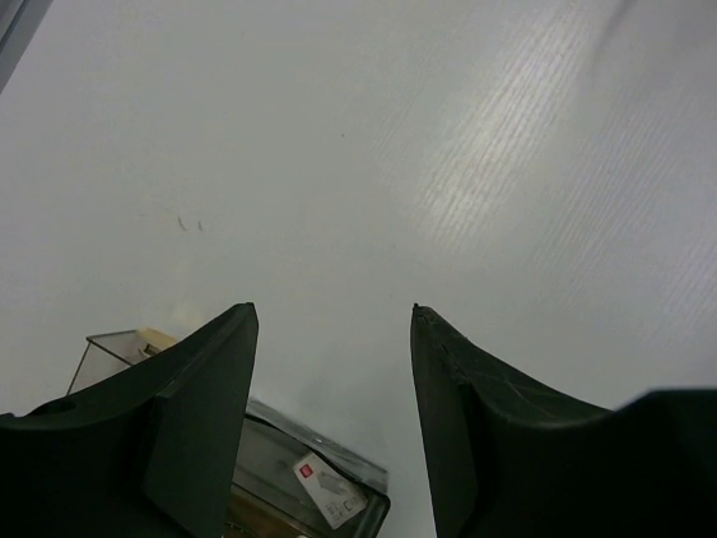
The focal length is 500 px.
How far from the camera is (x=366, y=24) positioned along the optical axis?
15.46 inches

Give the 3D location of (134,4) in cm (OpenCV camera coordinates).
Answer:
(-19.6, -23.1, 42.2)

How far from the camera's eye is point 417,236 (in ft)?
1.258

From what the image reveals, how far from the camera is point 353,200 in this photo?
1.283ft

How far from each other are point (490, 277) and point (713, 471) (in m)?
0.350

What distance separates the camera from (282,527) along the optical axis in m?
0.382

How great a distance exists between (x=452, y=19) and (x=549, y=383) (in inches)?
11.25

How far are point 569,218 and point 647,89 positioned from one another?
0.110m

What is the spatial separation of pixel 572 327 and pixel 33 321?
17.46 inches

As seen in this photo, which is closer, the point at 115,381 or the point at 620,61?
the point at 115,381

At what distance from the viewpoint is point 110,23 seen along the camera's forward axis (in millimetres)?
425

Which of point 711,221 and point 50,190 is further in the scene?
point 50,190

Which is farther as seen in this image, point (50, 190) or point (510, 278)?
point (50, 190)

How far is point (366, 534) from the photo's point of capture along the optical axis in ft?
1.106

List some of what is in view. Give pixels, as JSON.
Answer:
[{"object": "clear box", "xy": [338, 450]}]

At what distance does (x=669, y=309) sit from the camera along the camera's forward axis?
0.357 metres

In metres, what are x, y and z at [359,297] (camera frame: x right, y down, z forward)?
(0.001, 0.022, 0.389)

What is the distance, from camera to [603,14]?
368 mm
